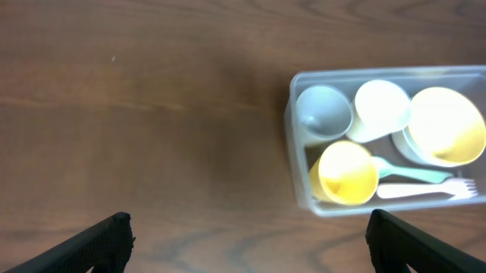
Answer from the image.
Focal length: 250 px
From the hand's current position, the white utensil handle at 390,190 is to the right.
The white cup at 382,99 lies to the gripper's right.
Aligning the TCP with the yellow bowl at 343,174 requires a shift to the right.
The estimated depth of the white utensil handle at 390,190 from the camera is 15.1 inches.
To be level with the yellow bowl at 343,174, the gripper must still advance 8.2 inches.
